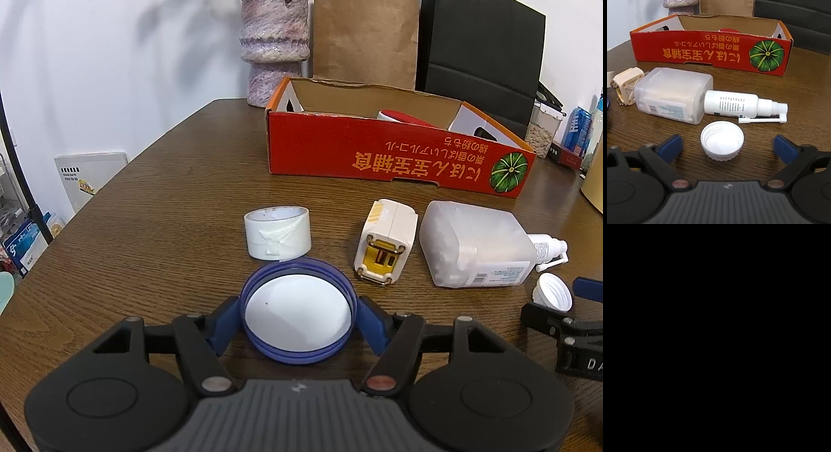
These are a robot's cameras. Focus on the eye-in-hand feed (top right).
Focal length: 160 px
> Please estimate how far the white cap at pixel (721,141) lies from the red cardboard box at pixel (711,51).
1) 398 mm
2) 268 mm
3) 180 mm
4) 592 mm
3
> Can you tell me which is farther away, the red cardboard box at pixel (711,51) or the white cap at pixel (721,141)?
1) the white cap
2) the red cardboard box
2
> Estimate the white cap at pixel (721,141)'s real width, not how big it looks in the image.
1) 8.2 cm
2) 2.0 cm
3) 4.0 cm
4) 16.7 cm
3
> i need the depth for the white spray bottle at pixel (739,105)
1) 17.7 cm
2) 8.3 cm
1
